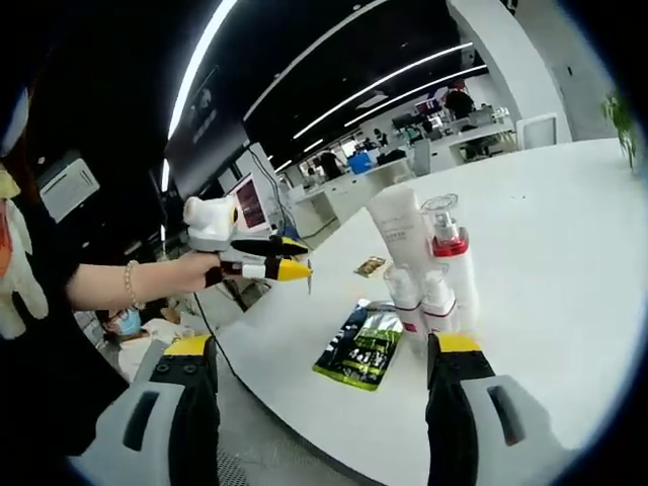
checking depth order, the skincare bottles at pixel (430, 268) or the green sachet at pixel (358, 344) nearer the camera? Answer: The skincare bottles, I think.
Which is nearer in depth, the spot at pixel (492, 232) or the spot at pixel (340, 370)? Answer: That would be the spot at pixel (340, 370).
Which is further into the scene, the spot at pixel (294, 224) or the spot at pixel (384, 322)? Answer: Farther: the spot at pixel (294, 224)
